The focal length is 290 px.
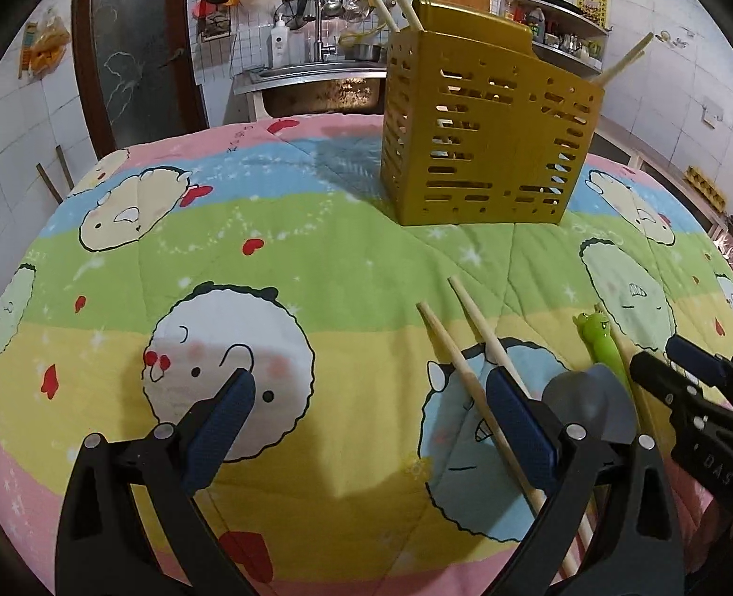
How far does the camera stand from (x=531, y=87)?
12.1cm

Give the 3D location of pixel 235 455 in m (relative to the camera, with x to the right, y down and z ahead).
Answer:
(-0.054, 0.065, 0.099)

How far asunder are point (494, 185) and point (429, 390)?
0.473 feet

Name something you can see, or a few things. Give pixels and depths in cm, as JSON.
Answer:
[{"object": "quilt", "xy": [298, 254], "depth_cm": 17.0}]

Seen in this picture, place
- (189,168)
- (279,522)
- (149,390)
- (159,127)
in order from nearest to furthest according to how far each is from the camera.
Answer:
(279,522) < (149,390) < (189,168) < (159,127)

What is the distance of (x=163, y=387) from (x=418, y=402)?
121mm

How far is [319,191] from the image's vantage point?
21.1 centimetres

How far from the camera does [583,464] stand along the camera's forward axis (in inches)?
1.92

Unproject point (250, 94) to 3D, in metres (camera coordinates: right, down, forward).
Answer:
(-0.354, -0.611, 0.672)

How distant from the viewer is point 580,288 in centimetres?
15.8

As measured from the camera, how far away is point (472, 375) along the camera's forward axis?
0.413 feet

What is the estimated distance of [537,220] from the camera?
206 mm

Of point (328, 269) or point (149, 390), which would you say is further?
point (328, 269)

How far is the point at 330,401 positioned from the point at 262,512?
5.7 cm

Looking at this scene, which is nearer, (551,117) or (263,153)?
(551,117)

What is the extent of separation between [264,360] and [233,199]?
0.145 metres

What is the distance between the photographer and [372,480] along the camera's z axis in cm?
9.7

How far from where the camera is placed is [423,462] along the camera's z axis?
102 mm
